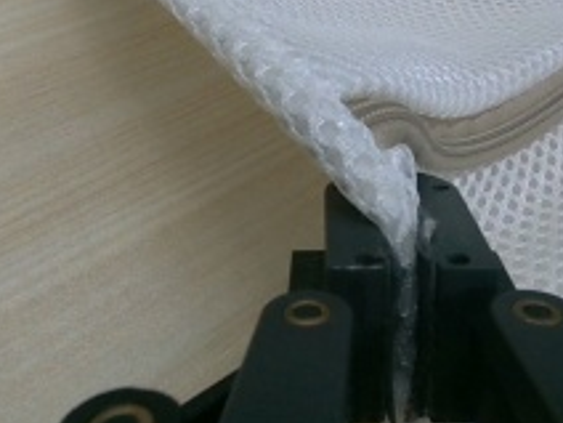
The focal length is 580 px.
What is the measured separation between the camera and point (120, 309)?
126 millimetres

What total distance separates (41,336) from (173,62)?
7.6 centimetres

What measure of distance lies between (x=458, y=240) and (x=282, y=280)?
0.061 metres

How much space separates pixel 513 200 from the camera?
0.437 ft

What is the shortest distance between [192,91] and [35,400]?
0.265 ft

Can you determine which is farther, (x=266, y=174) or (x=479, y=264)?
(x=266, y=174)

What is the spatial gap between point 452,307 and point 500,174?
2.76 inches

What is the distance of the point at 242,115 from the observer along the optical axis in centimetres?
15.5

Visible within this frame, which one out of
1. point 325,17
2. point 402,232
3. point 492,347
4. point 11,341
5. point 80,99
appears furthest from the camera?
point 325,17

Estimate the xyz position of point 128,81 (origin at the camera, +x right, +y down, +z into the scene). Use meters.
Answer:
(-0.039, -0.034, 0.151)

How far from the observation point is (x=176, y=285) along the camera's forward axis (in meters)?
0.131

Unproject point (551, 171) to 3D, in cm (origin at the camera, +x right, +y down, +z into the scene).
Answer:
(6.9, -1.0, 14.2)

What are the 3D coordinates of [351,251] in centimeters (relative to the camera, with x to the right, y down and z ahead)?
(1.0, 0.6, 8.3)

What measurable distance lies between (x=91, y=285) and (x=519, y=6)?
15.9 cm

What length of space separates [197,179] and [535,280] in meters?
0.081

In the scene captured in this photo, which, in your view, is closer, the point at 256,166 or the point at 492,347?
the point at 492,347

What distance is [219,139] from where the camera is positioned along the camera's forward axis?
0.492 feet

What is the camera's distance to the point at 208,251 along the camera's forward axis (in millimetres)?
136

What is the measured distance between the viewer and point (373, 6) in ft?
0.581

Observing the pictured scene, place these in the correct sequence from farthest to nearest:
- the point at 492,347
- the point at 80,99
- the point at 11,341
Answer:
the point at 80,99
the point at 11,341
the point at 492,347

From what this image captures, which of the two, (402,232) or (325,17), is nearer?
(402,232)

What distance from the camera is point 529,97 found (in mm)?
152

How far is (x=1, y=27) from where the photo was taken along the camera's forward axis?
0.149m
